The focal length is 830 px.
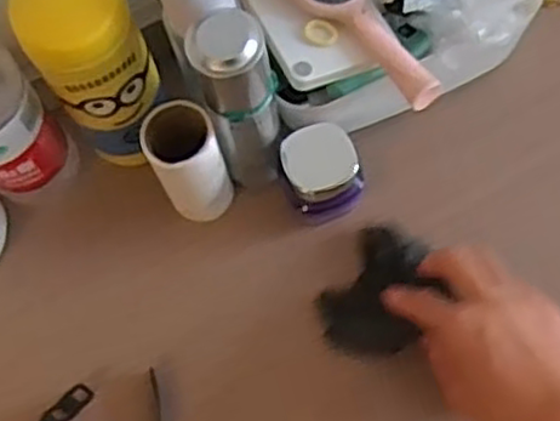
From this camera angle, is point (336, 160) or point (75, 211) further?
point (75, 211)

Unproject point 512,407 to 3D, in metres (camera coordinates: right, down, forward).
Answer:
(0.128, 0.108, 0.447)

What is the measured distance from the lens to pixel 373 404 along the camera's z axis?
539 mm

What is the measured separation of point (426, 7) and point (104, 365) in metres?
0.320

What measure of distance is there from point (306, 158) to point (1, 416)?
265 mm

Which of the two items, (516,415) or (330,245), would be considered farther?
(330,245)

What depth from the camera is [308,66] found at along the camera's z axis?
0.542 meters

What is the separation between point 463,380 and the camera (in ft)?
1.534

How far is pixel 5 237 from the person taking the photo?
60.1cm

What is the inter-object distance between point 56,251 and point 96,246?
0.029 meters

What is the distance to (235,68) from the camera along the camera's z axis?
462mm

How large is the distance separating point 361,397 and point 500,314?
0.122 metres

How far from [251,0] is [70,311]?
0.815 ft

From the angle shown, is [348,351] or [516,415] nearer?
[516,415]

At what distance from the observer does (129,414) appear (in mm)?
547

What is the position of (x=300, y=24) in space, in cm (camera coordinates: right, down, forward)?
(1.3, -12.2, 55.0)

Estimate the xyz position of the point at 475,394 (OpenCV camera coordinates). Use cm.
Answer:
(11.1, 10.5, 46.2)

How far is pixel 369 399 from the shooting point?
540mm

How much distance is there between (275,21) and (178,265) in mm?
181

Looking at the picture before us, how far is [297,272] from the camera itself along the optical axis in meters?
0.574

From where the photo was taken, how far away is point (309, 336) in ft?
1.827

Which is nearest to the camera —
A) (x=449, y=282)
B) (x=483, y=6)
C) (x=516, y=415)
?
(x=516, y=415)

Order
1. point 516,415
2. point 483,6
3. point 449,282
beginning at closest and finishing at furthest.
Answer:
point 516,415
point 449,282
point 483,6
